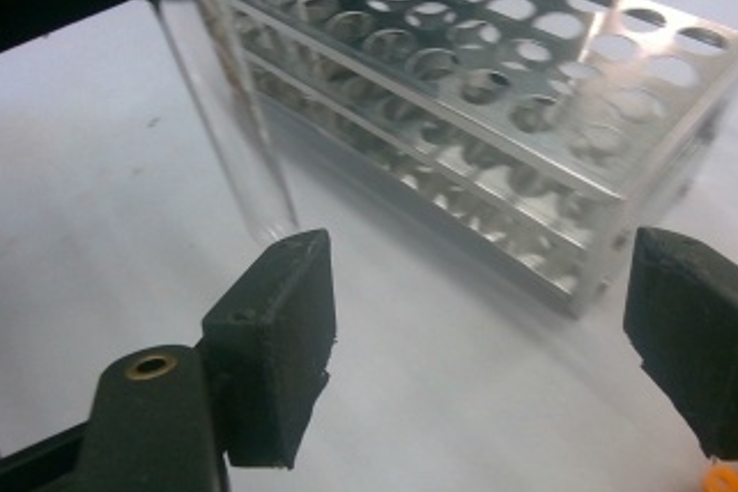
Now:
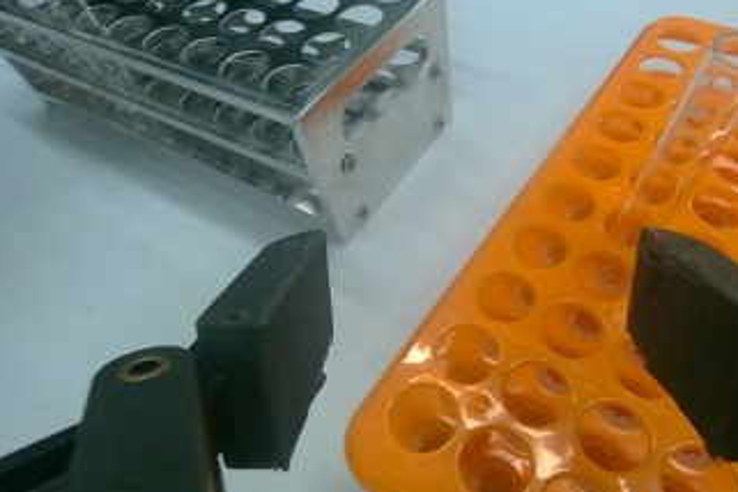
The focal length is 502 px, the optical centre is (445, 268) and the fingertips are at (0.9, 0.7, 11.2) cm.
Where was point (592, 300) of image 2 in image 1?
out of view
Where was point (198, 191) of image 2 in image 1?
[405, 222]
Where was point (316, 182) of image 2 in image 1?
[588, 257]
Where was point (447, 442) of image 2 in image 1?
out of view
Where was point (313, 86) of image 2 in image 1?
[625, 155]
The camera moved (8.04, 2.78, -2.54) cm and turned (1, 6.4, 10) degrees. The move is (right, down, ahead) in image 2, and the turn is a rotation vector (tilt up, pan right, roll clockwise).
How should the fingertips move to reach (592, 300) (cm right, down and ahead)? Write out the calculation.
In image 1: out of view, so can't triangulate
Depth ≈ 15.2 cm
Right of the camera = (x − centre x) × depth / focal length = (592 − 445) × 15.2 / 502 = 4.5 cm
Down from the camera = (y − centre y) × depth / focal length = (300 − 268) × 15.2 / 502 = 1.0 cm
Offset = (right, down, depth) − fingertips = (4.5, 1.0, 15.2) − (0.9, 0.7, 11.2) = (3.6, 0.3, 4.0) cm
Would closing now pinch that exact spot? no
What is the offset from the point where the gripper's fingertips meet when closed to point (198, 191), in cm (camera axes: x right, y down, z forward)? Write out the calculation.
In image 1: (405, 222)
Lens distortion: small
With the camera's turn undone = (405, 222) rotated by (-1, -6.4, -10) degrees = (341, 243)
Parallax in x = 341 − 198 = 143 px
Pixels from centre = 341 − 445 = -104 px
Depth = (focal length × move right − pixels from centre × move ahead) / parallax = (502 × 8.04 − (-104) × (-2.54)) / 143 = (4036.08 − 264.16) / 143 = 3771.92 / 143 = 26.4 cm
Right of the camera = (x − centre x) × depth / focal length = (198 − 445) × 26.4 / 502 = -13.0 cm
Down from the camera = (y − centre y) × depth / focal length = (191 − 268) × 26.4 / 502 = -4.0 cm
Offset = (right, down, depth) − fingertips = (-13.0, -4.0, 26.4) − (0.9, 0.7, 11.2) = (-13.9, -4.7, 15.2) cm
Would closing now pinch that exact spot? no
